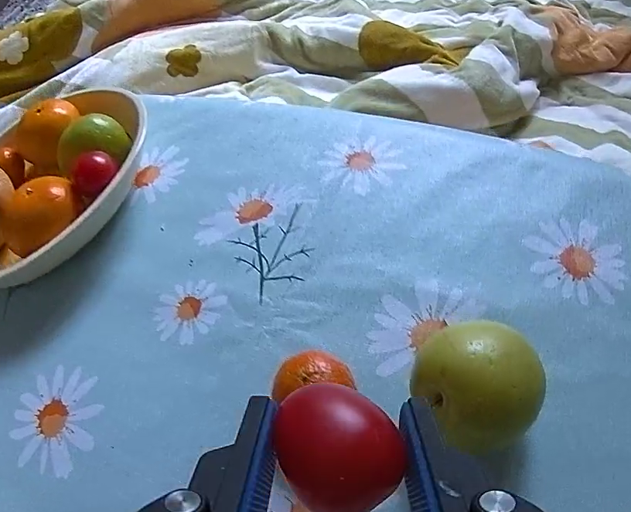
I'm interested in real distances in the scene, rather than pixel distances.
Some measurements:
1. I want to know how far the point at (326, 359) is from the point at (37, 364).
It's about 17.8 cm.
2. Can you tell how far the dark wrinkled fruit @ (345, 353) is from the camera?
There isn't a dark wrinkled fruit in this view.
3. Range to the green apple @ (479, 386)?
It's roughly 15.6 cm from the lens.
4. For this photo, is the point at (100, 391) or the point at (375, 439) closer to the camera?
Going with the point at (375, 439).
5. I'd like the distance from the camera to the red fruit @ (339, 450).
I'd say 9.6 cm.
